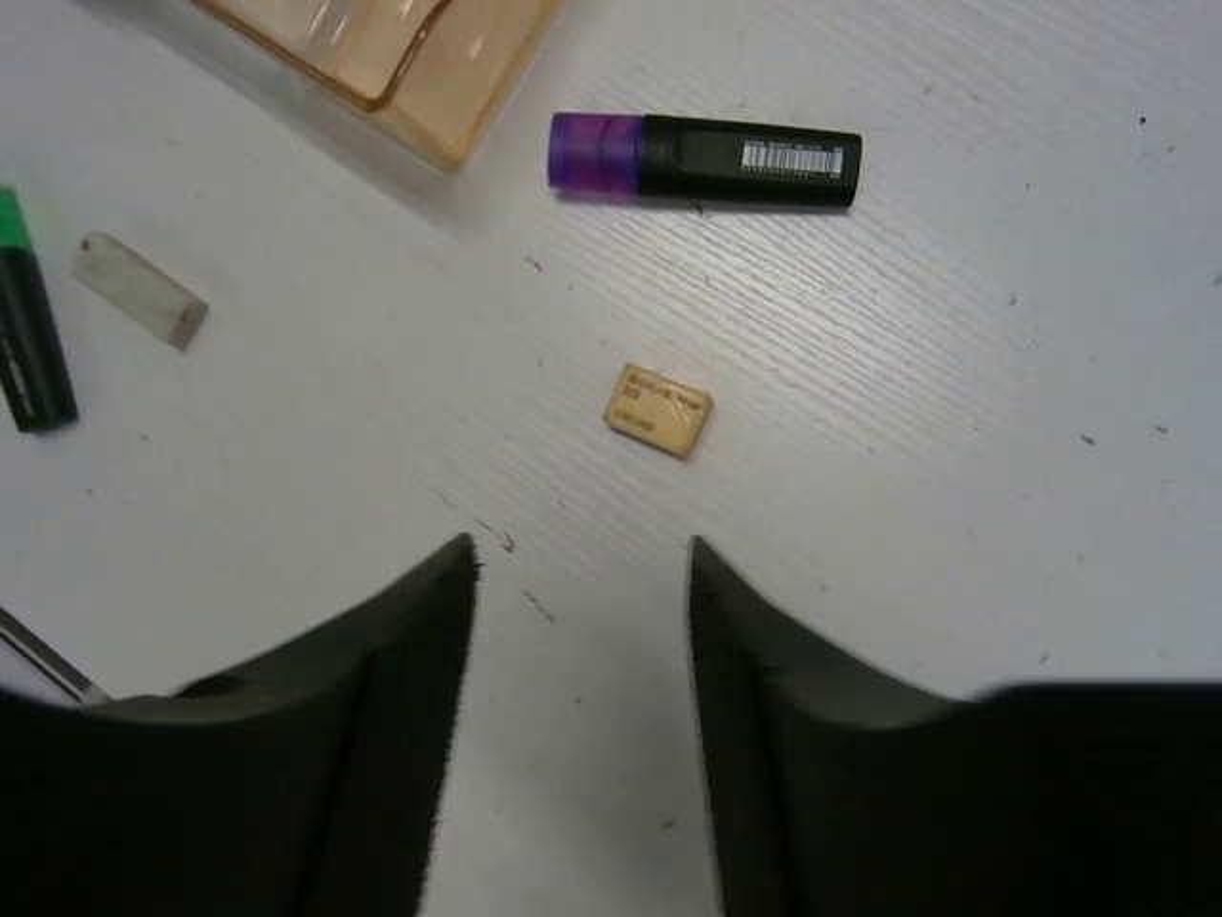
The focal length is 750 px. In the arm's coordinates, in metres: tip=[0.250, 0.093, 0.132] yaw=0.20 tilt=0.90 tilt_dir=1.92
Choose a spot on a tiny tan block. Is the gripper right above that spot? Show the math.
Tiny tan block: at (659, 411)
Where the gripper would land: (653, 517)
Offset right in the picture ≈ 0.002 m
Offset up in the picture ≈ 0.037 m
Picture right, in the arm's axes = (cos(yaw), sin(yaw)) = (cos(0.20), sin(0.20)) = (0.980, 0.199)
Picture up, in the arm's axes = (-sin(yaw), cos(yaw)) = (-0.199, 0.980)
Move = offset right × picture right + offset up × picture up = 0.002 × (0.980, 0.199) + 0.037 × (-0.199, 0.980) = (-0.005, 0.037) m
Target = tip + move = (0.250, 0.093) + (-0.005, 0.037) = (0.245, 0.130) m
Distance to move = √((-0.005)² + 0.037²) = 0.037 m
Lined up (within 0.02 m)? 0.037 ≥ 0.02, so no
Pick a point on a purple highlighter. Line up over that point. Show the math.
Purple highlighter: at (600, 153)
Where the gripper would land: (653, 517)
Offset right in the picture ≈ -0.018 m
Offset up in the picture ≈ 0.125 m
Picture right, in the arm's axes = (cos(yaw), sin(yaw)) = (cos(0.20), sin(0.20)) = (0.980, 0.199)
Picture up, in the arm's axes = (-sin(yaw), cos(yaw)) = (-0.199, 0.980)
Move = offset right × picture right + offset up × picture up = -0.018 × (0.980, 0.199) + 0.125 × (-0.199, 0.980) = (-0.043, 0.119) m
Target = tip + move = (0.250, 0.093) + (-0.043, 0.119) = (0.207, 0.212) m
Distance to move = √((-0.043)² + 0.119²) = 0.127 m
Already lined up (within 0.02 m)? 0.127 ≥ 0.02, so no
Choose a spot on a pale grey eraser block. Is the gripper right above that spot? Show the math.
Pale grey eraser block: at (155, 300)
Where the gripper would land: (653, 517)
Offset right in the picture ≈ -0.196 m
Offset up in the picture ≈ 0.081 m
Picture right, in the arm's axes = (cos(yaw), sin(yaw)) = (cos(0.20), sin(0.20)) = (0.980, 0.199)
Picture up, in the arm's axes = (-sin(yaw), cos(yaw)) = (-0.199, 0.980)
Move = offset right × picture right + offset up × picture up = -0.196 × (0.980, 0.199) + 0.081 × (-0.199, 0.980) = (-0.208, 0.040) m
Target = tip + move = (0.250, 0.093) + (-0.208, 0.040) = (0.042, 0.133) m
Distance to move = √((-0.208)² + 0.040²) = 0.212 m
Lined up (within 0.02 m)? 0.212 ≥ 0.02, so no
